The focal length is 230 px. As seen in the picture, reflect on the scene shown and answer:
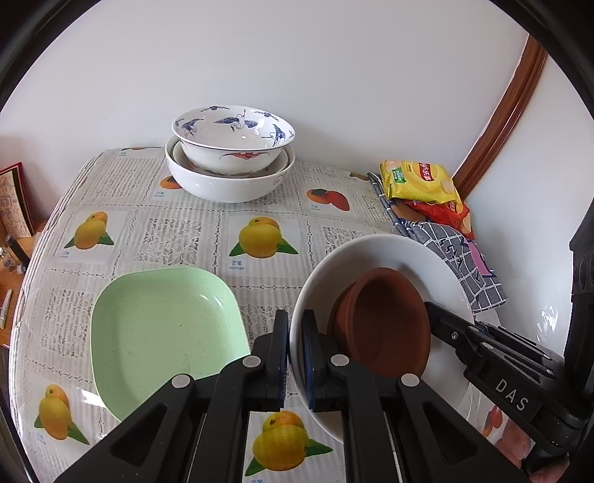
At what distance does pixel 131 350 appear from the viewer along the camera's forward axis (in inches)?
6.26

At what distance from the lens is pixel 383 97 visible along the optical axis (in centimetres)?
36.9

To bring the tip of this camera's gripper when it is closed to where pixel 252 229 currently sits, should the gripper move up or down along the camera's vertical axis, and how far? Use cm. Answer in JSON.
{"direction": "up", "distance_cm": 7.3}

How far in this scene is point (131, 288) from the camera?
0.179 m

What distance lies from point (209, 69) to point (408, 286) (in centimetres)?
43.3

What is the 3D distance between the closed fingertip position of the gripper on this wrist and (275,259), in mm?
160

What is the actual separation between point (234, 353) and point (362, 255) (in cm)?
14.0

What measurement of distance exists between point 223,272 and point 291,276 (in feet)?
0.268

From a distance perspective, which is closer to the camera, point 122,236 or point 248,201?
point 122,236

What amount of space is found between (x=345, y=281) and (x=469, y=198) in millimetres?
725

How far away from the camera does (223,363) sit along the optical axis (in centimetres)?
18.4

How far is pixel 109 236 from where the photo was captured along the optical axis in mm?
225

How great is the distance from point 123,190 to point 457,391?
1.478 feet

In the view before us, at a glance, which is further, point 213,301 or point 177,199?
point 177,199

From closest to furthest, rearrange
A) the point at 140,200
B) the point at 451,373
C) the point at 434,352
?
the point at 451,373 < the point at 434,352 < the point at 140,200

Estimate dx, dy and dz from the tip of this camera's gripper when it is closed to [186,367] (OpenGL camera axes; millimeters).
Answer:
(-95, -62, -41)

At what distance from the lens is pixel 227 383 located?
0.212 ft

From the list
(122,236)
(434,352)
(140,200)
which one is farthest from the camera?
(140,200)

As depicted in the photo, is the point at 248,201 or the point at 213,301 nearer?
the point at 213,301

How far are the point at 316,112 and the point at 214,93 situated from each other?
0.658 feet

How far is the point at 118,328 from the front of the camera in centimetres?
16.3

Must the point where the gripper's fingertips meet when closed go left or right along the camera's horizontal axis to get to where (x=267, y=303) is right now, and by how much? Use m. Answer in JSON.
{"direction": "left", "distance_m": 0.029}

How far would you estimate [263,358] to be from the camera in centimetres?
8.1

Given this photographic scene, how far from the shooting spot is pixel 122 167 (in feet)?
0.986

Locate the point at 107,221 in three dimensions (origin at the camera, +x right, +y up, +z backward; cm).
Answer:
(-25.4, 5.1, -23.4)

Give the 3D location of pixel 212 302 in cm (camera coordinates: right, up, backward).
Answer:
(-7.8, -4.2, -20.8)

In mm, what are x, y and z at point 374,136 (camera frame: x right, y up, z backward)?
(184, 278, -444)
